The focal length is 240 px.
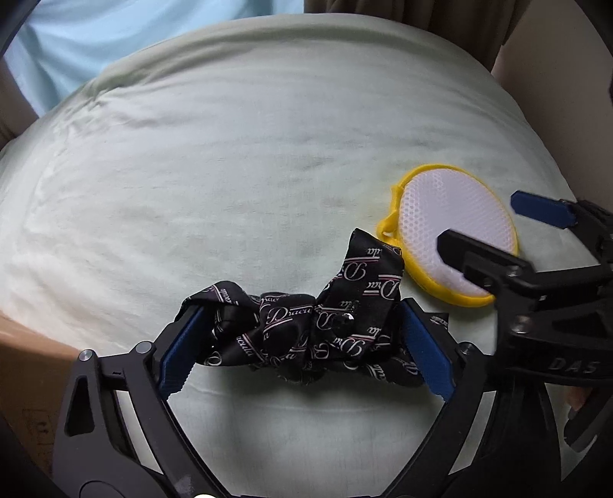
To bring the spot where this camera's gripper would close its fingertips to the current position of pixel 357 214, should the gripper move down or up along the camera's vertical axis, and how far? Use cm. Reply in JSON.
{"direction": "up", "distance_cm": 5.0}

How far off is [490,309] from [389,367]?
9.7 cm

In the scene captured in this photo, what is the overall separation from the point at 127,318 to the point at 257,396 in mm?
101

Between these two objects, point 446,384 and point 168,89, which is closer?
point 446,384

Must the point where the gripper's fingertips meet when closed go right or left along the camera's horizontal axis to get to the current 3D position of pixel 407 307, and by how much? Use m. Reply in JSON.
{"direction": "right", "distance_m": 0.045}

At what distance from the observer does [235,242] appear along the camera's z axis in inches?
5.79

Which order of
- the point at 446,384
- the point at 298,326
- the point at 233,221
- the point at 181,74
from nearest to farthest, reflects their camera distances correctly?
1. the point at 446,384
2. the point at 298,326
3. the point at 233,221
4. the point at 181,74

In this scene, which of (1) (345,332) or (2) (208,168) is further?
(2) (208,168)

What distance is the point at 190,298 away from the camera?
0.092 meters

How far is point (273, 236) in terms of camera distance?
150 mm

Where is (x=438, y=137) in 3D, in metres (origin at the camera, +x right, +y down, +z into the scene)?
(0.135, -0.102, 0.199)

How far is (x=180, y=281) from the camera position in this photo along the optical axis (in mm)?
134

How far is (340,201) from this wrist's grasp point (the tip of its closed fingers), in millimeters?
71

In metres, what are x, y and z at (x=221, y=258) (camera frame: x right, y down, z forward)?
(-0.054, 0.014, 0.142)

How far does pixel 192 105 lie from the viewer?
21.2cm

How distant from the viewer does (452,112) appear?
222 mm

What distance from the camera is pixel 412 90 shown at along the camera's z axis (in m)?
0.232

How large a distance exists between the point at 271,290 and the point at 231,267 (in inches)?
1.14

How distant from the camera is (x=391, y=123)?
7.98 inches

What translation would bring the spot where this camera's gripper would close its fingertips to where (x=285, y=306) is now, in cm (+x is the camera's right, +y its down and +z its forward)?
(-0.9, -0.5, -3.3)

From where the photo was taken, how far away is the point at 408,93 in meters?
0.229

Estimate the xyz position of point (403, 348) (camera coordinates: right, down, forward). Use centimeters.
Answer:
(4.5, 5.1, 9.4)

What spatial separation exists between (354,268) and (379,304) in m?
0.019

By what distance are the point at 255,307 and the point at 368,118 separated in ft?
0.647

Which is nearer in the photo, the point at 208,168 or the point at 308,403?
the point at 308,403

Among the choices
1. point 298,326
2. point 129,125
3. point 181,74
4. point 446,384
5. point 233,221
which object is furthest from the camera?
point 181,74

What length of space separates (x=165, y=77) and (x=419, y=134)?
13.43 inches
